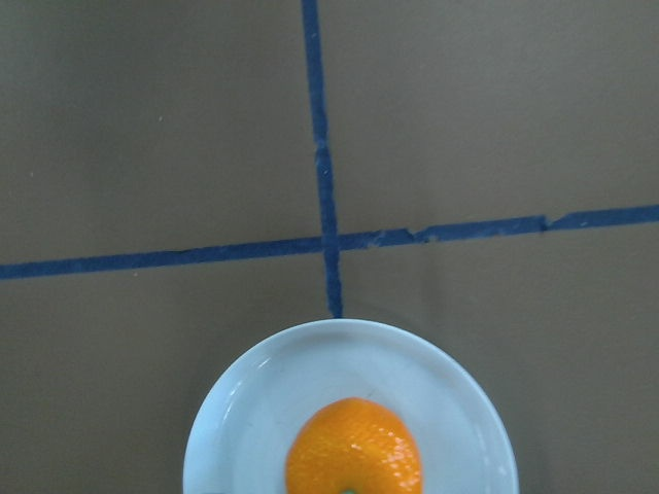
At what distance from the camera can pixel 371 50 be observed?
297 mm

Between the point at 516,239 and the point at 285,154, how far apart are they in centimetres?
14.9

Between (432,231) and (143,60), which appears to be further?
(143,60)

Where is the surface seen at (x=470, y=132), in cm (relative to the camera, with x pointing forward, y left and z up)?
(28.8, -8.4, 6.8)

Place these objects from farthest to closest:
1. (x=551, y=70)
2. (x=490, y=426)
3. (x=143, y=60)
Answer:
1. (x=143, y=60)
2. (x=551, y=70)
3. (x=490, y=426)

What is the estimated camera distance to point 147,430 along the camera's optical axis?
302mm

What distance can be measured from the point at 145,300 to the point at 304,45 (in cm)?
19.2

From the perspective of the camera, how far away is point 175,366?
302 millimetres

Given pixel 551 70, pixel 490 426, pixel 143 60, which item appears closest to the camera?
pixel 490 426

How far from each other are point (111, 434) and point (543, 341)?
27.4 cm

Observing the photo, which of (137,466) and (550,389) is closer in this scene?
(550,389)

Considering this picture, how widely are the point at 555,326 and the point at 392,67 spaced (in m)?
0.184

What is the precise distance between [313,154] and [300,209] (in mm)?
35

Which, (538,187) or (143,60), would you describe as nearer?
(538,187)

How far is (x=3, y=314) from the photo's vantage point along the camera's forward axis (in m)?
0.318

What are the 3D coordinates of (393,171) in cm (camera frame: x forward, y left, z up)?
(29.2, -3.9, 4.5)

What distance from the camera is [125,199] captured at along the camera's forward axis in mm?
311

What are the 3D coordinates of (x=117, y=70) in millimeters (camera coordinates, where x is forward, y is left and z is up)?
(316, 142, 116)

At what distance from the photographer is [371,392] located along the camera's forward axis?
282 mm

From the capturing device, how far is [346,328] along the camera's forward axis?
0.275 metres

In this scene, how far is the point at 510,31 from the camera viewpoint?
0.287 meters

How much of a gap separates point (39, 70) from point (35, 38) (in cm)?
2.3

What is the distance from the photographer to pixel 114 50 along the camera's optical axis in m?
0.317
